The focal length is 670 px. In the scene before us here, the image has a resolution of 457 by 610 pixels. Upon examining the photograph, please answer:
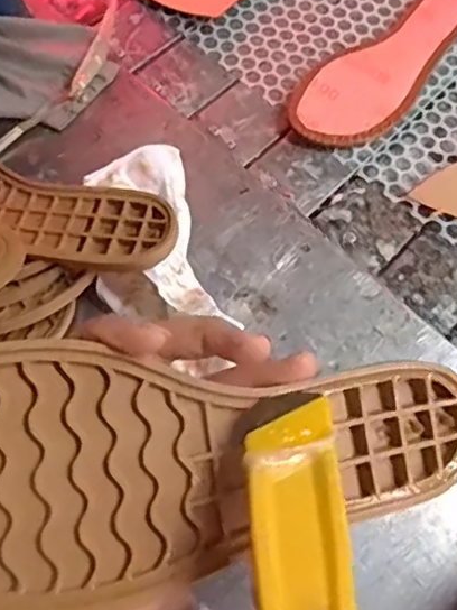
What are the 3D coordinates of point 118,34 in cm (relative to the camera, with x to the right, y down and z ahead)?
(-9.4, -23.1, 55.6)

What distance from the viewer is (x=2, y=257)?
397 mm

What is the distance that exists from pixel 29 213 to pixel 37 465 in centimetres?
23.9

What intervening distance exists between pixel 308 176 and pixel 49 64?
8.55 inches

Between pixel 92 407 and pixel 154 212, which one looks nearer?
pixel 92 407

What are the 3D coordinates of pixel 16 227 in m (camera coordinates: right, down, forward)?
(-0.135, -0.050, 0.431)

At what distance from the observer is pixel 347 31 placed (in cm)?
55.6

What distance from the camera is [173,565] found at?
24.0 cm

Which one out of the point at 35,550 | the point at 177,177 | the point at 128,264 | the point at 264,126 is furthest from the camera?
the point at 264,126

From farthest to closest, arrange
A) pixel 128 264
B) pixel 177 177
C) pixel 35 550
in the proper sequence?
pixel 177 177 → pixel 128 264 → pixel 35 550

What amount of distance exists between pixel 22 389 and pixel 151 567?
74 mm

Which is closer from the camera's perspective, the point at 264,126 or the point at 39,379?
the point at 39,379

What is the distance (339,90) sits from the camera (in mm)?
524

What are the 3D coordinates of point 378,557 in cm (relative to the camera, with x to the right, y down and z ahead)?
(8.5, 14.2, 39.2)

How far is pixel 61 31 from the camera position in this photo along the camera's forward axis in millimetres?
511

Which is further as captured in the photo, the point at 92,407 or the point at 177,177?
the point at 177,177

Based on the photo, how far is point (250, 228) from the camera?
18.43 inches

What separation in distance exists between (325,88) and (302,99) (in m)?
0.02

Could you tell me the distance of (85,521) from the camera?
23.5cm

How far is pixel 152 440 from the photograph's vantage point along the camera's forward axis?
24.4 cm

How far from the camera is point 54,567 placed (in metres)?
0.23

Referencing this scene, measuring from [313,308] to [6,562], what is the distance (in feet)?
0.87

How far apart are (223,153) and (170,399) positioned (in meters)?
0.29
